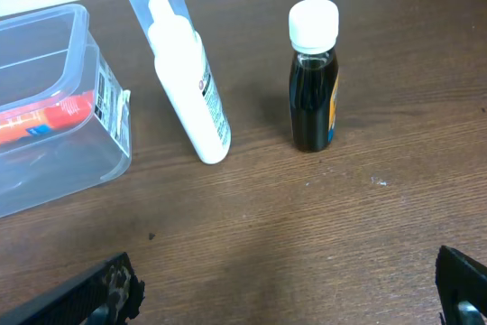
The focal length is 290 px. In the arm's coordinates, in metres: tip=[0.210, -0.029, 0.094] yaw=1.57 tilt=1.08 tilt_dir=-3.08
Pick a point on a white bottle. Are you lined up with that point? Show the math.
White bottle: pixel (181, 64)
Spot straight below the gripper: (291, 320)
Error right in the picture: about -0.059 m
Error up in the picture: about 0.128 m
Picture right, in the arm's axes = (cos(yaw), sin(yaw)) = (cos(1.57), sin(1.57)) = (0.001, 1.000)
Picture up, in the arm's axes = (-sin(yaw), cos(yaw)) = (-1.000, 0.001)
Move = error right * picture right + error up * picture up = -0.059 * (0.001, 1.000) + 0.128 * (-1.000, 0.001) = (-0.128, -0.059) m
Target = tip + move = (0.210, -0.029) + (-0.128, -0.059) = (0.082, -0.088) m
Length of the move = sqrt((-0.128)^2 + (-0.059)^2) = 0.141 m
Lined up (within 0.02 m)? 0.141 >= 0.02, so no
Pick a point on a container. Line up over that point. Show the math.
Container: pixel (59, 134)
Spot straight below the gripper: (291, 320)
Error right in the picture: about -0.155 m
Error up in the picture: about 0.106 m
Picture right, in the arm's axes = (cos(yaw), sin(yaw)) = (cos(1.57), sin(1.57)) = (0.001, 1.000)
Picture up, in the arm's axes = (-sin(yaw), cos(yaw)) = (-1.000, 0.001)
Move = error right * picture right + error up * picture up = -0.155 * (0.001, 1.000) + 0.106 * (-1.000, 0.001) = (-0.106, -0.155) m
Target = tip + move = (0.210, -0.029) + (-0.106, -0.155) = (0.104, -0.184) m
Length of the move = sqrt((-0.106)^2 + (-0.155)^2) = 0.188 m
Lined up to begin with (within 0.02 m)? 0.188 >= 0.02, so no
